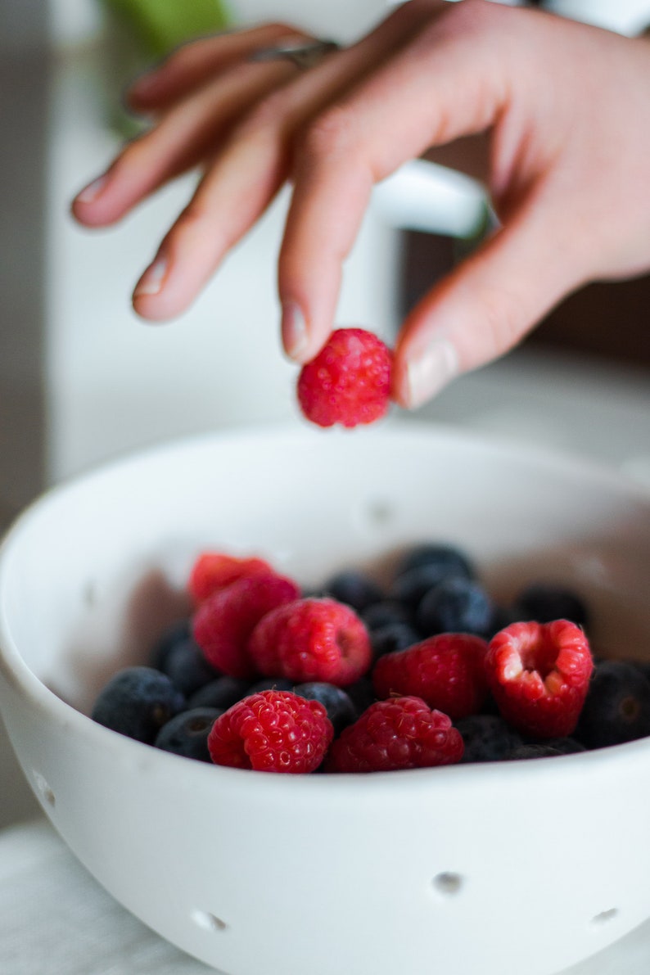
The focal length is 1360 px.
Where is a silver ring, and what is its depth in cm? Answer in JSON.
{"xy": [296, 52], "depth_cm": 29.0}
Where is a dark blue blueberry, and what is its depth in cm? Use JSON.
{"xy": [137, 703], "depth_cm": 22.9}
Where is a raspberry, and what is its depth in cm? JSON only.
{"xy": [395, 739], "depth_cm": 20.1}
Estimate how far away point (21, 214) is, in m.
0.31
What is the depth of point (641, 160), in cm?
25.1
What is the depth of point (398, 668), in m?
0.23
